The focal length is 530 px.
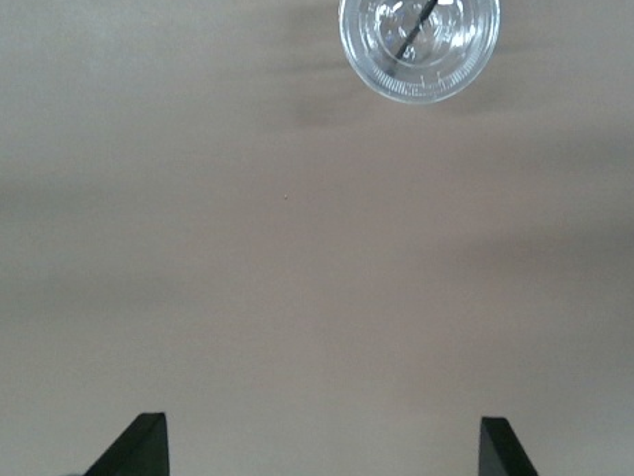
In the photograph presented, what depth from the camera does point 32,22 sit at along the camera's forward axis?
0.487m

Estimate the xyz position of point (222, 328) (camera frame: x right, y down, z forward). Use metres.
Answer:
(-0.098, 0.095, 0.569)

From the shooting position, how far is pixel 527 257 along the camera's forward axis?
1.665ft

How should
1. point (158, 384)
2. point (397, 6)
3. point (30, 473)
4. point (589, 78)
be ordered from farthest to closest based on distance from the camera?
point (30, 473) → point (158, 384) → point (589, 78) → point (397, 6)

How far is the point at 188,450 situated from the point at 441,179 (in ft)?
1.391

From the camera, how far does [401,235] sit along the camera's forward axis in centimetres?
51.4

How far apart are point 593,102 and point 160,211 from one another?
419 millimetres

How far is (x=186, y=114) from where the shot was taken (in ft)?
1.636

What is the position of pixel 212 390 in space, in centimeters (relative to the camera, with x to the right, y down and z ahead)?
(-11.3, 16.8, 59.6)

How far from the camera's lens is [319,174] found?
19.83 inches

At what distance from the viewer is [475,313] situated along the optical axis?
0.533m

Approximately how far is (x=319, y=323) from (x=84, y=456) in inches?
13.16

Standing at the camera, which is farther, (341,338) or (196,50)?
(341,338)

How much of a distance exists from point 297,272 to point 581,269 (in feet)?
0.931

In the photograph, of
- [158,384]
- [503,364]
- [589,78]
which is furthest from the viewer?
[158,384]

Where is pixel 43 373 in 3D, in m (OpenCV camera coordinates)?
(-0.301, 0.150, 0.610)

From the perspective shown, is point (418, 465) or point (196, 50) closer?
point (196, 50)

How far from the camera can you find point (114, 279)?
56.2 cm

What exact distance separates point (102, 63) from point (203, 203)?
0.152m

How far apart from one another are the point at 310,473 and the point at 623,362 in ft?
1.224

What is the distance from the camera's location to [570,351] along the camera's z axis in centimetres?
53.6

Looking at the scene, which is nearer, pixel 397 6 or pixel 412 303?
pixel 397 6

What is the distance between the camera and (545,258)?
506 millimetres
